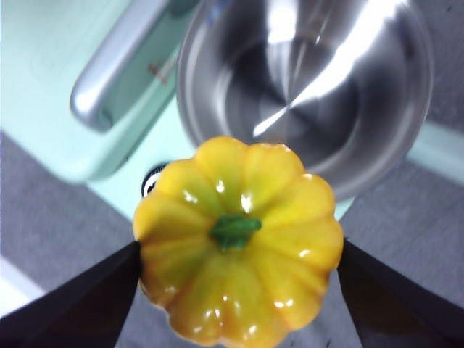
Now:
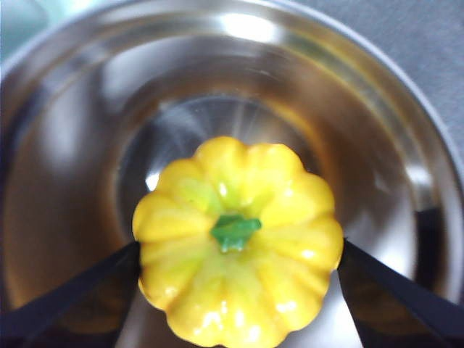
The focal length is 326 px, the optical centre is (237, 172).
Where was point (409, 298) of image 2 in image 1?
on the gripper
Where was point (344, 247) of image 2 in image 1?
on the gripper
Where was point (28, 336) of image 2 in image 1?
on the gripper
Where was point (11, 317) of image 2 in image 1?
on the gripper
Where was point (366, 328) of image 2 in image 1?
on the gripper
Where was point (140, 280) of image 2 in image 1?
on the gripper
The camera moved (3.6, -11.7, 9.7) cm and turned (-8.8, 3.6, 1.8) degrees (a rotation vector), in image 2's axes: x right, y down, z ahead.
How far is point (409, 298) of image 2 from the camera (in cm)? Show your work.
In image 1: it moves with the camera, so can't triangulate
Estimated depth ~ 8.1 cm
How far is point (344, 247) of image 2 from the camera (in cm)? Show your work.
In image 1: it moves with the camera, so can't triangulate
Estimated depth ~ 11.3 cm
